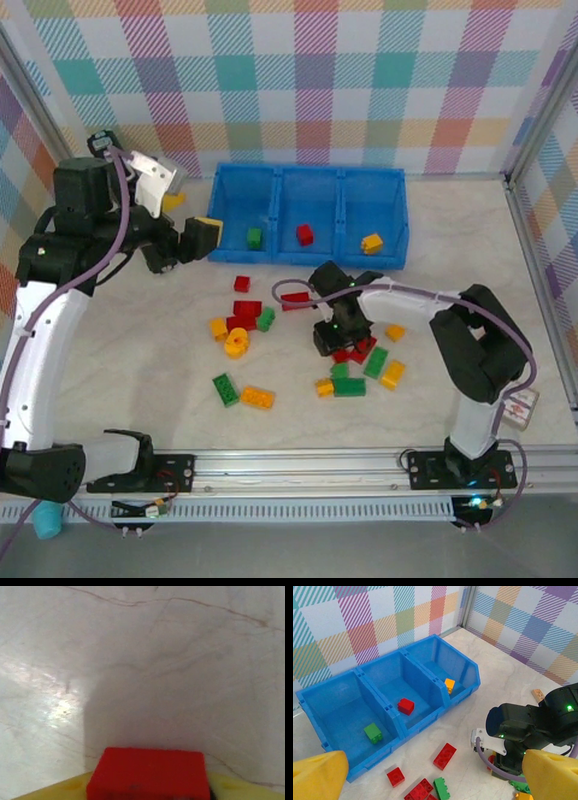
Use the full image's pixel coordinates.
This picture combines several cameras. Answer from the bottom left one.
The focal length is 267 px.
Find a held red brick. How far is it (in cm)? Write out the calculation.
Position in the image: (149, 792)
Endpoints: (87, 797), (209, 797)
Size in pixels = 209 − 87 = 122 px
Physical size ≈ 3.2 cm
Depth = focal length × physical size ÷ size in pixels = 267 × 3.2 ÷ 122 = 7.0 cm
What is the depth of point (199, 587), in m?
0.07
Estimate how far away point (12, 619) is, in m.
0.08
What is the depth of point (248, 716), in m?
0.08
